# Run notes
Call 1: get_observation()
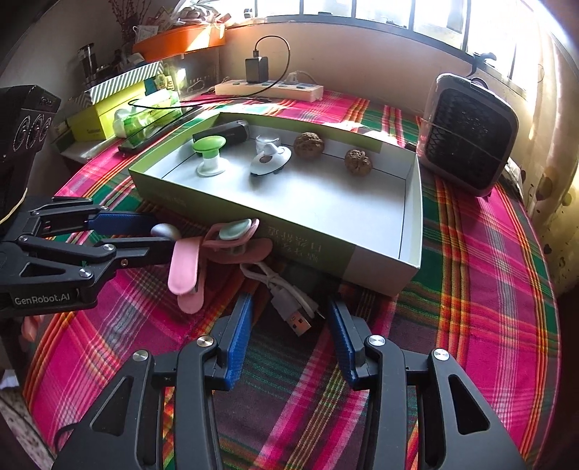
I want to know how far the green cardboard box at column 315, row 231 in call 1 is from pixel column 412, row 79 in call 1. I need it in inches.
20.6 in
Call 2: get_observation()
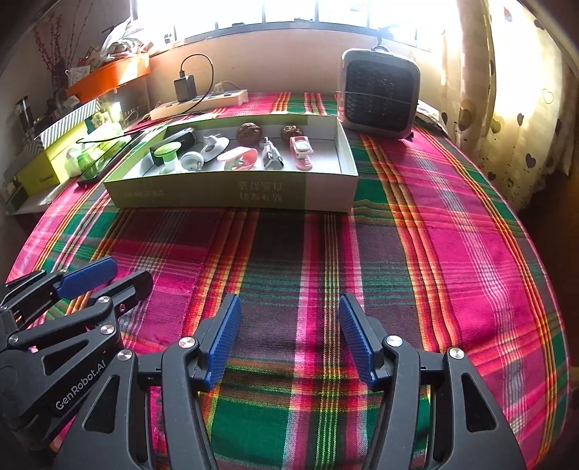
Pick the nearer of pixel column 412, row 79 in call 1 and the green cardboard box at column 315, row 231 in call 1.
The green cardboard box at column 315, row 231 in call 1
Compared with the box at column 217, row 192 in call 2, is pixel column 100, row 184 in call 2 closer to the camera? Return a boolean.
False
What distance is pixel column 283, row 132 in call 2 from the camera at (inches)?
9.3 in
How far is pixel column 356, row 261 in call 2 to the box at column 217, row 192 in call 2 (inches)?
4.6 in
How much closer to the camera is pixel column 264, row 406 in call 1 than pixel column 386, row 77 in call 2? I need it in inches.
4.7 in
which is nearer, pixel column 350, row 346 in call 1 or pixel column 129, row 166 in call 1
Pixel column 350, row 346 in call 1
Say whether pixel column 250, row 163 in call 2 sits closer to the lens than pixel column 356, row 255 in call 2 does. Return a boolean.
False
